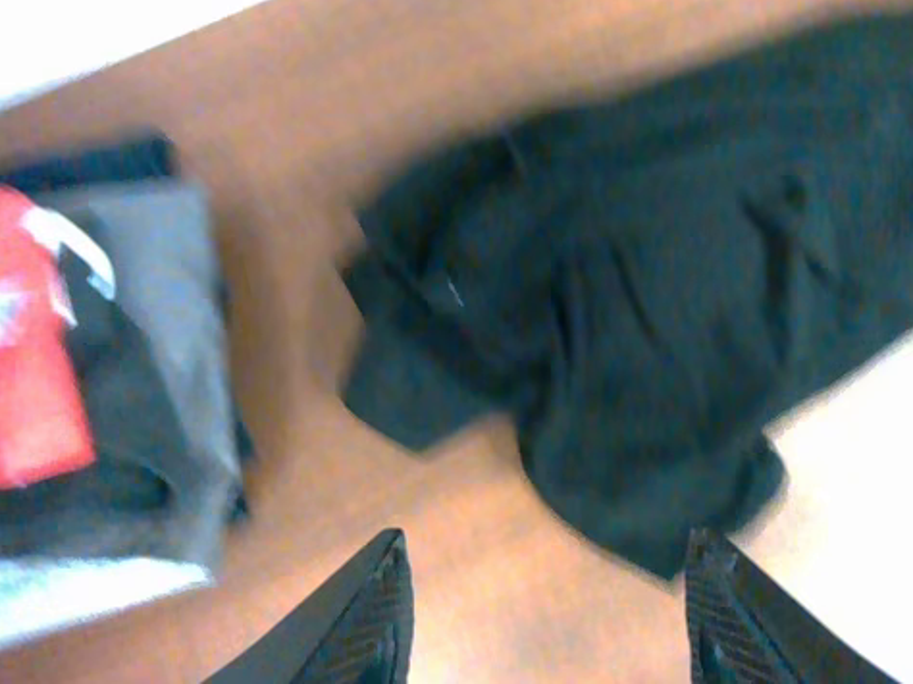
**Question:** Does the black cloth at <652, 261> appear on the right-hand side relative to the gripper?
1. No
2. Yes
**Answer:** 2

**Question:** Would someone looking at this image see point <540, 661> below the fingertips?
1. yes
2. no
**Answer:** 1

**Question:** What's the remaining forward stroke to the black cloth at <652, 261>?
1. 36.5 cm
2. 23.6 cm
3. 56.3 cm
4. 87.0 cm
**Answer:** 1

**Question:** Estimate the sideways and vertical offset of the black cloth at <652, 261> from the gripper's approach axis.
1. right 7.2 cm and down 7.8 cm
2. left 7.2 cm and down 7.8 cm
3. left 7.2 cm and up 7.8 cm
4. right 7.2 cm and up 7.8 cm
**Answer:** 1

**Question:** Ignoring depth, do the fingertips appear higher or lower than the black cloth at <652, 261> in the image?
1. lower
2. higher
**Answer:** 1

